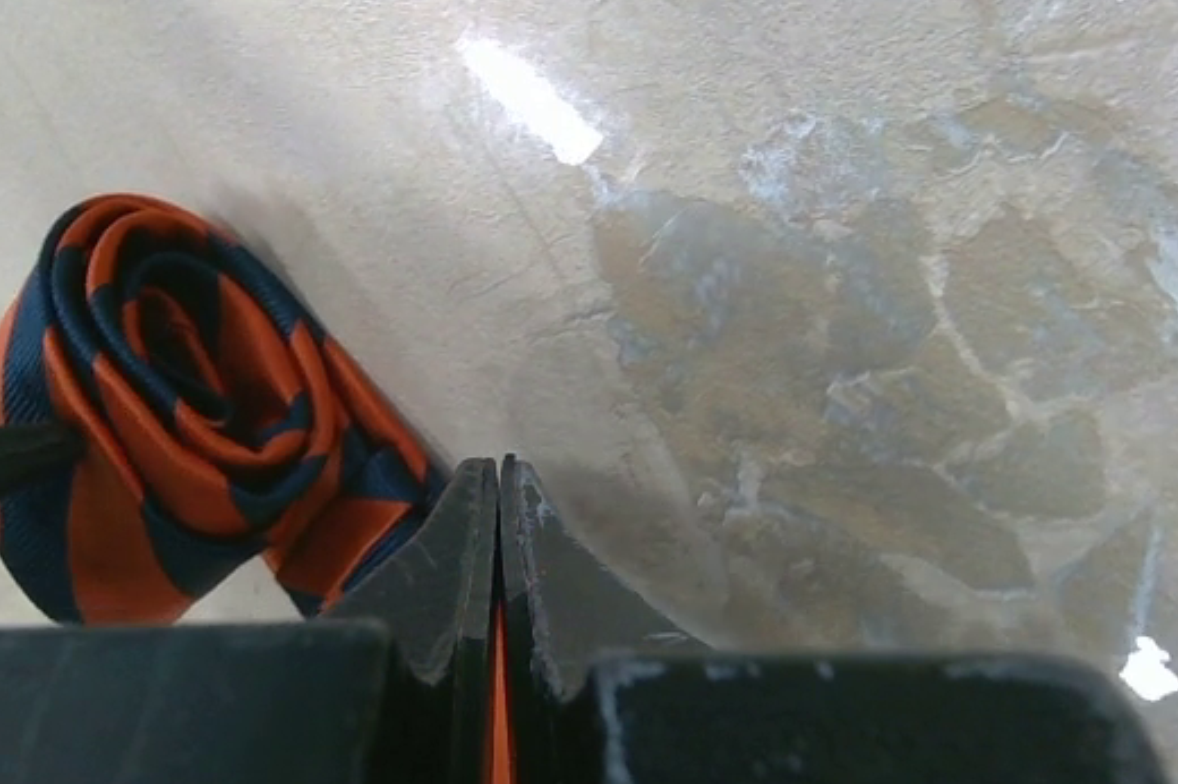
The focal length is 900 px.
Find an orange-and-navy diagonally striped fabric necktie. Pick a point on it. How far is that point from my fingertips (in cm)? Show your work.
Where the fingertips would meet: at (498, 477), depth ≈ 14.9 cm
Orange-and-navy diagonally striped fabric necktie: at (241, 440), depth ≈ 16.2 cm
Ahead = object depth - fingertip depth = 16.2 - 14.9 = 1.3 cm
Right of the fingertips ≈ -4.7 cm
Down from the fingertips ≈ -0.5 cm
Total distance = √(ahead² + right² + down²) = √(1.3² + (-4.7)² + (-0.5)²) = 4.9 cm
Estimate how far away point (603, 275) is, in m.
0.15
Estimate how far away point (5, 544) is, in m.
0.16
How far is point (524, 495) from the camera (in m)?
0.13
